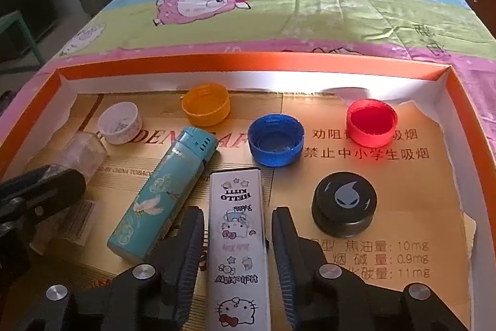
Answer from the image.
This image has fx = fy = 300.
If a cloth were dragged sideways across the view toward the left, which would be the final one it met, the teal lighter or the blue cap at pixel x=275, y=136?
The teal lighter.

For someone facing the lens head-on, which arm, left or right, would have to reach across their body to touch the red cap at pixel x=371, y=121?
Right.

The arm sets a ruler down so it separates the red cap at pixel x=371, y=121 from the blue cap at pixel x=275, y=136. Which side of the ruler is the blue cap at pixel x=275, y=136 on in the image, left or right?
Left.

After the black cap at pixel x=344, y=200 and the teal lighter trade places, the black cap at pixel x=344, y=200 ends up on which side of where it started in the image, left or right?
Left.

